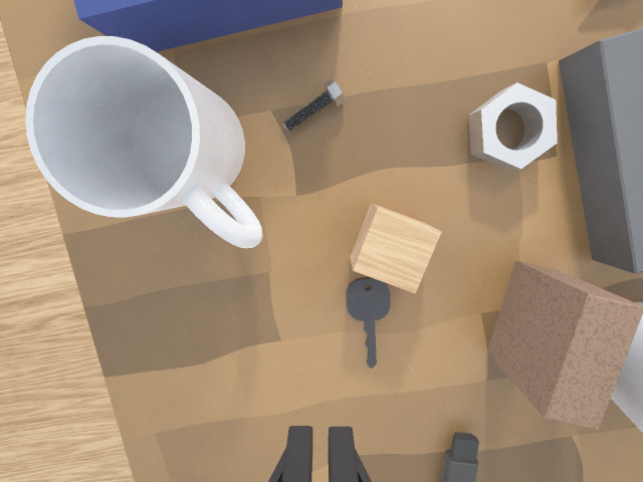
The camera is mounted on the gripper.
1. Lateral shift needed to align the end effector with the block at pixel column 394, row 248? Answer in a sentence.
The side offset from the fingertips to the block at pixel column 394, row 248 works out to 3.8 centimeters right.
2. Lateral shift needed to align the end effector with the box at pixel column 563, row 342? Answer in a sentence.
The side offset from the fingertips to the box at pixel column 563, row 342 works out to 11.1 centimeters right.
3. Lateral shift needed to align the end effector with the key? Answer in a sentence.
The side offset from the fingertips to the key works out to 2.9 centimeters right.
4. Lateral shift needed to align the end effector with the surface at column 268, row 441? Answer in a sentence.
The side offset from the fingertips to the surface at column 268, row 441 works out to 3.5 centimeters left.
5. Lateral shift needed to align the end effector with the nut? Answer in a sentence.
The side offset from the fingertips to the nut works out to 11.6 centimeters right.
